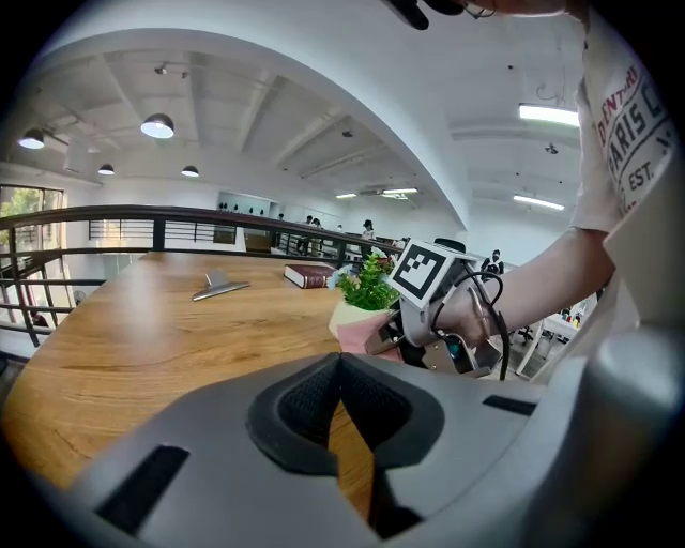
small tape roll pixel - Not in the image
